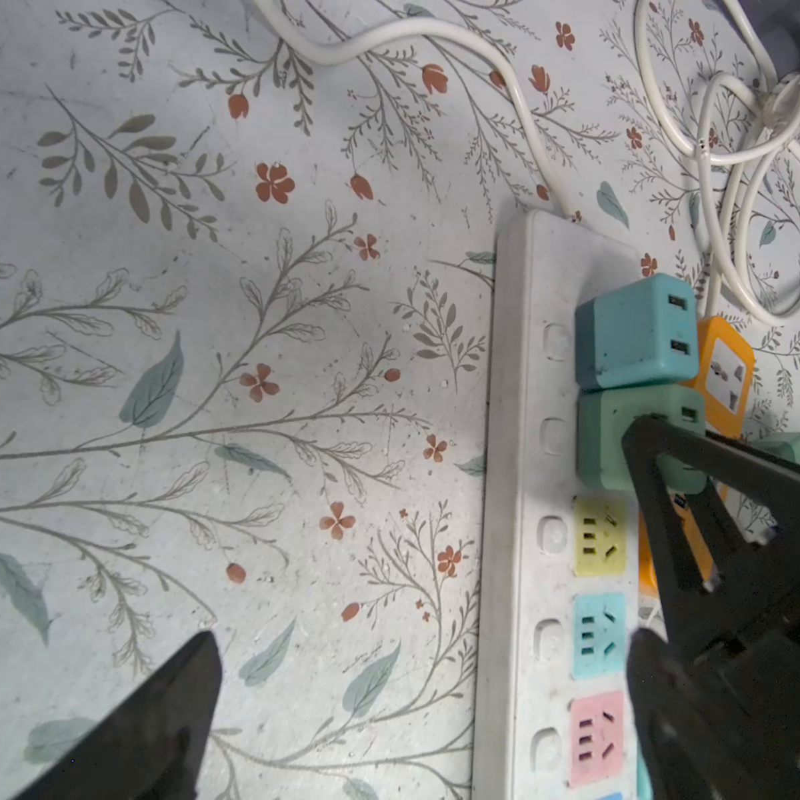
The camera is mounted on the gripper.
> How far up or down in the gripper frame must the TCP shift to be aligned with the power strip @ column 557, row 745? A rough figure will do. Reply in plain English.
Relative to where the jaws point in the wrist view, the power strip @ column 557, row 745 is 0.12 m down.
> With depth held fixed, what translation aligns the gripper with the pastel teal cube plug @ column 637, row 326? A rough figure will do. Reply in plain English.
To center the pastel teal cube plug @ column 637, row 326 on the tool axis, the gripper moves 0.09 m to the right and 0.03 m up.
> what's the forward distance to the pastel teal cube plug @ column 637, row 326 from the fingertips along the approach axis
A rough figure will do. Reply in plain English.
To be level with the pastel teal cube plug @ column 637, row 326, the gripper must still advance 0.12 m.
> lateral offset of the power strip @ column 557, row 745 from the gripper fingers? A rough figure will do. Reply in plain English.
The side offset from the fingertips to the power strip @ column 557, row 745 works out to 0.06 m to the right.
> if the hand moves 0.03 m straight ahead, does it still fall short of the power strip @ column 557, row 745
(yes/no)
yes
